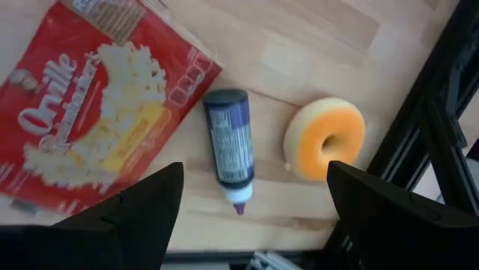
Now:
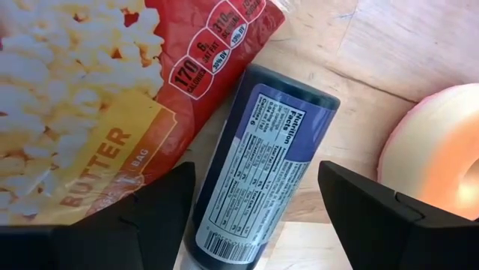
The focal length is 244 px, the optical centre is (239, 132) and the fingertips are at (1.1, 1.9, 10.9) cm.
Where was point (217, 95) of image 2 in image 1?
[190, 104]
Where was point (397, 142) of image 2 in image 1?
[289, 128]
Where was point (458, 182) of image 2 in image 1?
[317, 149]
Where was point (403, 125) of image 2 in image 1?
[292, 119]
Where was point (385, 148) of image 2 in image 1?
[286, 132]
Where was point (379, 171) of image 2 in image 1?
[283, 145]
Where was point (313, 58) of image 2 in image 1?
[241, 85]
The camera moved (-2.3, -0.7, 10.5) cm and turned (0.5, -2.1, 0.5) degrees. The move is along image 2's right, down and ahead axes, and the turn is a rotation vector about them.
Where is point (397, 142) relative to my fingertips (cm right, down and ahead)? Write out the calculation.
Match in image 1: (289, 128)
Lens distortion: small
Corrected for the turn = (289, 128) rotated by (-0.5, 2.1, -0.5) degrees = (298, 130)
Shift in x = 298 − 397 = -99 px
Pixels from centre = 298 − 239 = 59 px
Depth = (focal length × move right − pixels from centre × move ahead) / shift = (244 × (-2.3) − 59 × 10.5) / (-99) = (-561.2 − 619.5) / (-99) = -1180.7 / (-99) = 11.9 cm
Right of the camera = (x − centre x) × depth / focal length = (397 − 239) × 11.9 / 244 = 7.7 cm
Down from the camera = (y − centre y) × depth / focal length = (142 − 132) × 11.9 / 244 = 0.5 cm
Offset = (right, down, depth) − fingertips = (7.7, 0.5, 11.9) − (1.1, 1.9, 10.9) = (6.6, -1.4, 1.0) cm
Between the fingers? no
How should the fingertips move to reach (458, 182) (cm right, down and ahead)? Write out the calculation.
Match in image 1: (317, 149)
Lens distortion: small
Corrected for the turn = (317, 149) rotated by (-0.5, 2.1, -0.5) degrees = (327, 151)
Shift in x = 327 − 458 = -131 px
Pixels from centre = 327 − 239 = 88 px
Depth = (focal length × move right − pixels from centre × move ahead) / shift = (244 × (-2.3) − 88 × 10.5) / (-131) = (-561.2 − 924) / (-131) = -1485.2 / (-131) = 11.3 cm
Right of the camera ≈ 10.3 cm
Down from the camera ≈ 2.3 cm
Offset = (right, down, depth) − fingertips = (10.3, 2.3, 11.3) − (1.1, 1.9, 10.9) = (9.2, 0.4, 0.4) cm
Between the fingers? no
